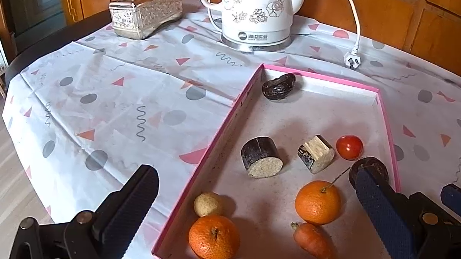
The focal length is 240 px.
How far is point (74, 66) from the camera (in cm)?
39.1
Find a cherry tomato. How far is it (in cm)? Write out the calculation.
Position in the image: (349, 147)
Edge pixels: (349, 134), (349, 161)
Span in pixels = 161 - 134 = 27 px
Real span ≈ 2.9 cm
Depth = focal length * real span / span in pixels = 240 * 2.9 / 27 = 25.8 cm
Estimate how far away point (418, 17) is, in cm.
43.4
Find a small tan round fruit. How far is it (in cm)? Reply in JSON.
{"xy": [207, 204], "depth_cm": 17.6}
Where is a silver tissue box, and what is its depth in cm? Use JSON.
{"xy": [146, 11], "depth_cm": 48.1}
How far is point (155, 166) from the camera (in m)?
0.230
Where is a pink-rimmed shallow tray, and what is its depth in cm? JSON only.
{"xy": [220, 132], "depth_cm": 24.1}
